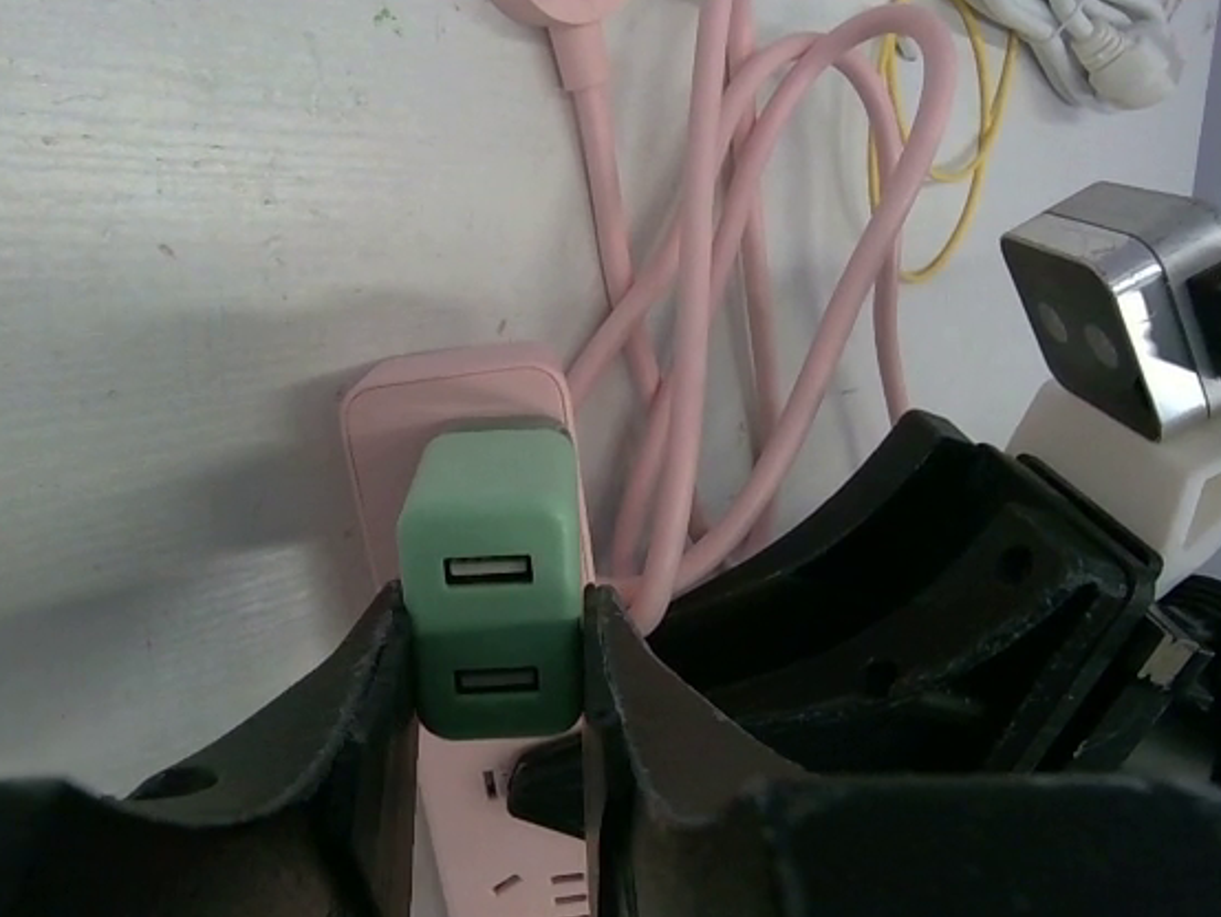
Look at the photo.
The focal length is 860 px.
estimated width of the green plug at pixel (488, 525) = 26 millimeters
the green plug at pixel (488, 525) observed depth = 123 millimeters
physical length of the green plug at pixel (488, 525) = 52 millimeters
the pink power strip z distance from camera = 197 millimeters
